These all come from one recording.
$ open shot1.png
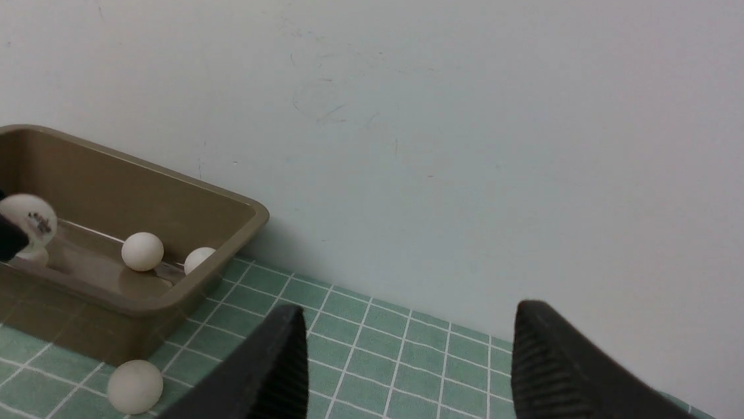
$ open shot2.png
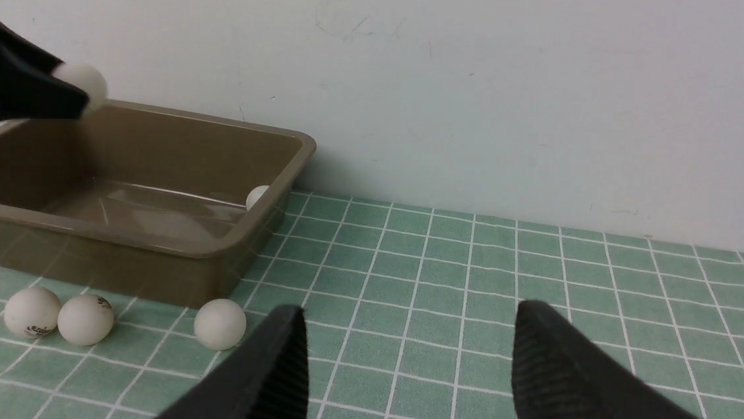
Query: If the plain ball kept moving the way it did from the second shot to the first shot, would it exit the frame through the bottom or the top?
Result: The top.
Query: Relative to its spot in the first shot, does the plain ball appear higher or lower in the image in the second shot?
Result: Lower.
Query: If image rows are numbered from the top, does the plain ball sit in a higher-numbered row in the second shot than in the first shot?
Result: Yes.
